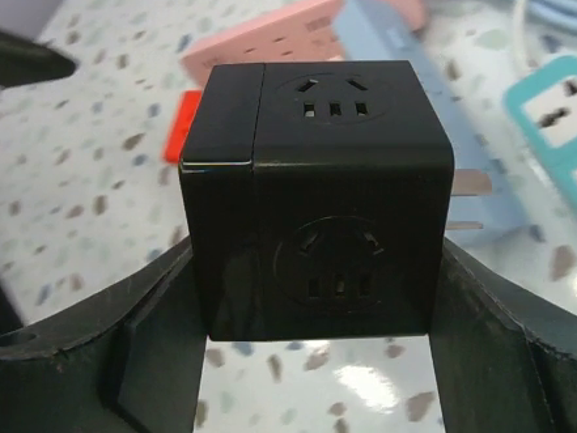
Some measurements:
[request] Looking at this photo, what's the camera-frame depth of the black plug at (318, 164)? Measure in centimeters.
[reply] 10.7
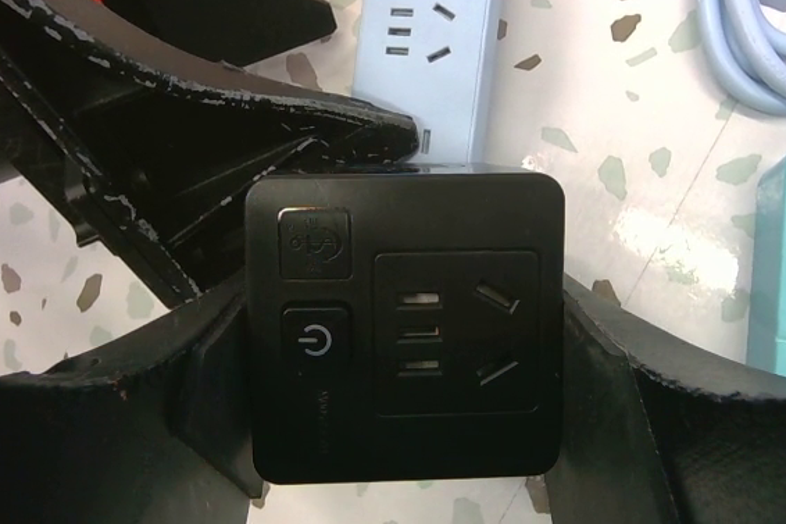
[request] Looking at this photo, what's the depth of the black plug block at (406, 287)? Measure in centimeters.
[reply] 10.0
